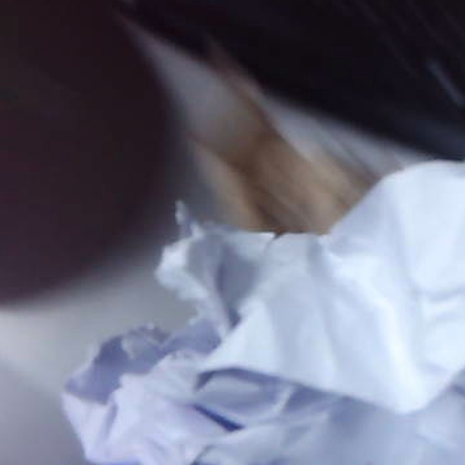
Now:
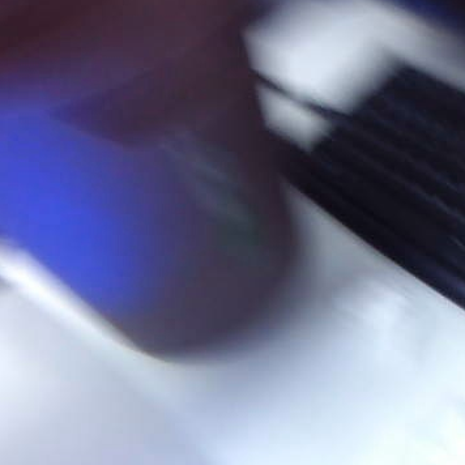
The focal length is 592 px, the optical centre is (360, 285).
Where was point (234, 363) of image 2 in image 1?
[76, 288]
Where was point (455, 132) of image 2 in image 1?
out of view
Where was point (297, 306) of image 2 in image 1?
[157, 191]
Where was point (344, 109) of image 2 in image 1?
out of view
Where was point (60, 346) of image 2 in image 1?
out of view
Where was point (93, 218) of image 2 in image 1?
out of view
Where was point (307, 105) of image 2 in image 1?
out of view
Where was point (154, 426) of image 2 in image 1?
out of view
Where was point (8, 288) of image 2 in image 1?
out of view
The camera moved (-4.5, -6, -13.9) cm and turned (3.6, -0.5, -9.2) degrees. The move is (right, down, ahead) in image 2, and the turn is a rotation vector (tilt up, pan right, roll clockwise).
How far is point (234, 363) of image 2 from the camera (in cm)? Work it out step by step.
In image 1: (76, 288)
Lens distortion: small
With the camera's turn undone = (76, 288) rotated by (-3.6, 0.5, 9.2) degrees = (83, 280)
Disparity in x = 83 - 234 = -151 px
Pixels from centre = 83 - 360 = -277 px
Depth = (focal length * move right - pixels from centre * move ahead) / disparity = (592 * (-4.5) - (-277) * (-13.9)) / (-151) = (-2664 - 3850.3) / (-151) = -6514.3 / (-151) = 43.1 cm
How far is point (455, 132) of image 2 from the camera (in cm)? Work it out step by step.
In image 1: out of view, so can't triangulate
Depth by eye: about 49.1 cm
